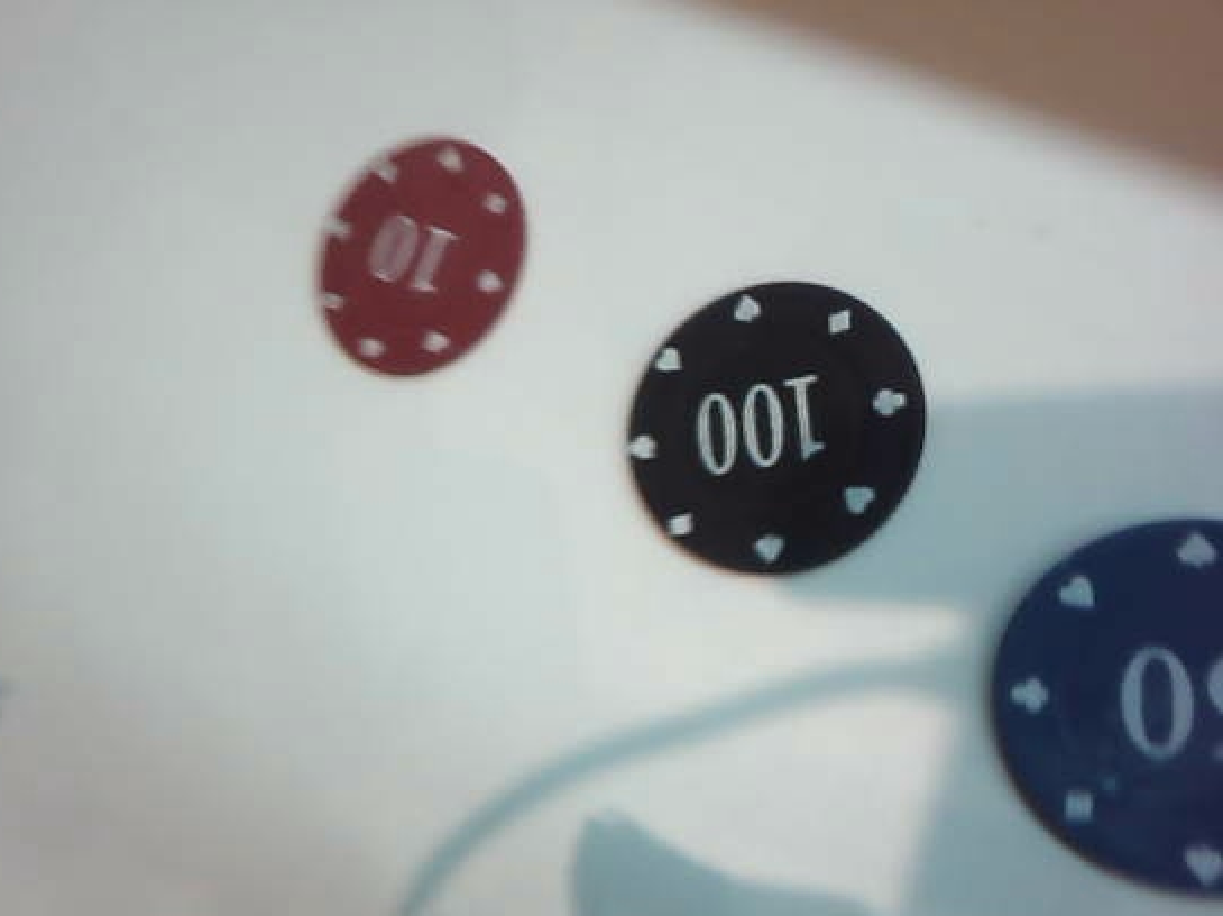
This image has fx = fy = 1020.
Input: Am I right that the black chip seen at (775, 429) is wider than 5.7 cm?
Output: No
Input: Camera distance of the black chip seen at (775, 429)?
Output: It's 5.2 in away.
